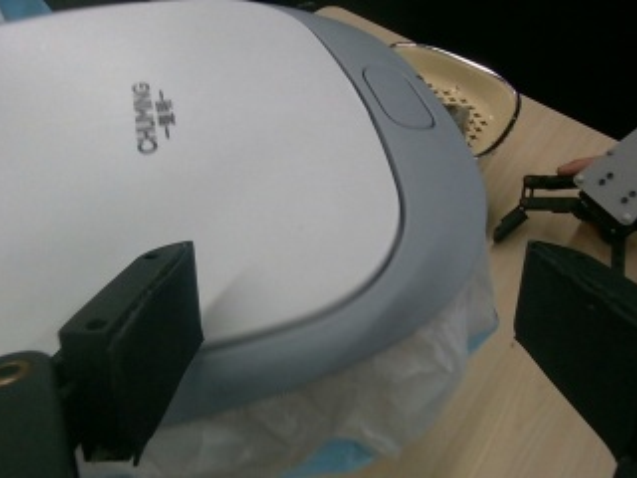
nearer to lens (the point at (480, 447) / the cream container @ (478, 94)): the point at (480, 447)
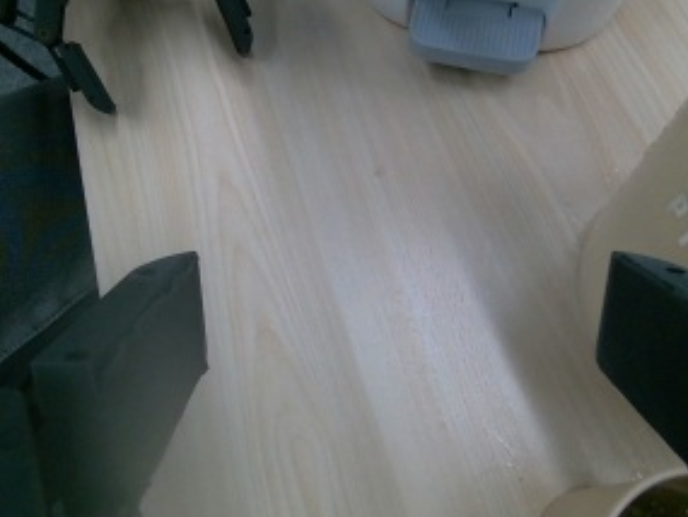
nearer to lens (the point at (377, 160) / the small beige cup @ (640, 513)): the small beige cup @ (640, 513)
